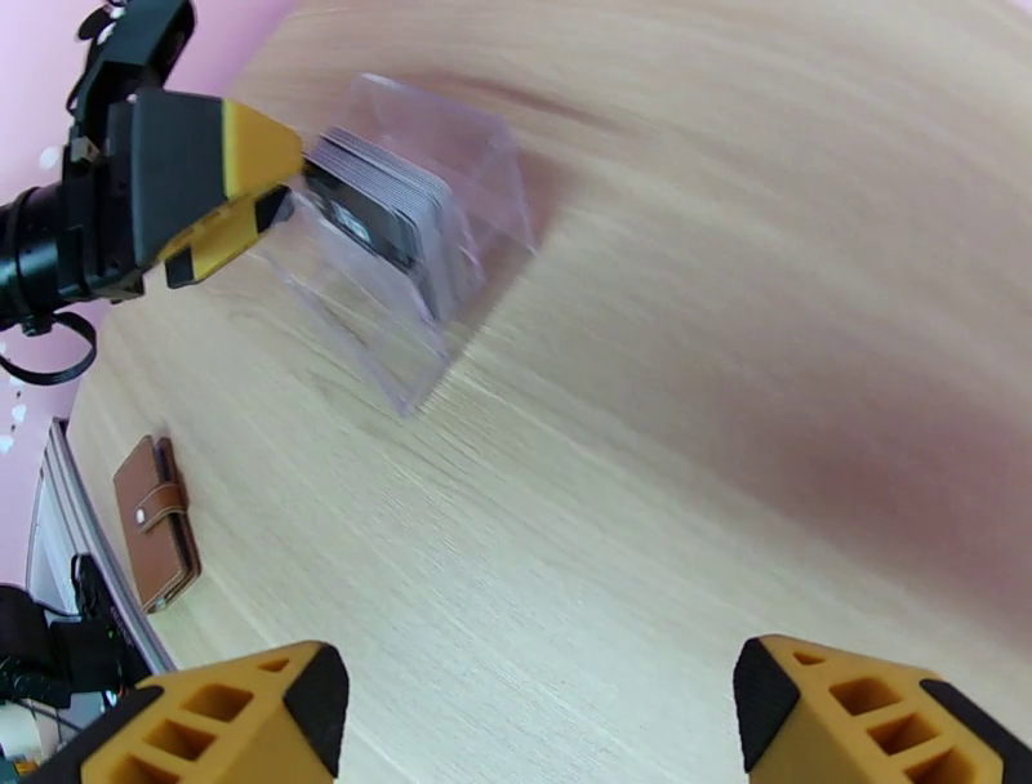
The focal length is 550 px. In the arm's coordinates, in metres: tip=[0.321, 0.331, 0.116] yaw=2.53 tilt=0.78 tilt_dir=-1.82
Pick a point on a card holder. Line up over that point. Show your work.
Card holder: pixel (148, 482)
Where the gripper would land: (644, 603)
Error right in the image ~ -0.308 m
Error up in the image ~ 0.048 m
Image right, in the arm's axes = (cos(yaw), sin(yaw)) = (cos(2.53), sin(2.53)) = (-0.819, 0.574)
Image up, in the arm's axes = (-sin(yaw), cos(yaw)) = (-0.574, -0.819)
Move = error right * image right + error up * image up = -0.308 * (-0.819, 0.574) + 0.048 * (-0.574, -0.819) = (0.225, -0.216) m
Target = tip + move = (0.321, 0.331) + (0.225, -0.216) = (0.546, 0.115) m
Length of the move = sqrt(0.225**2 + (-0.216)**2) = 0.312 m
Already lined up (within 0.02 m)? 0.312 >= 0.02, so no
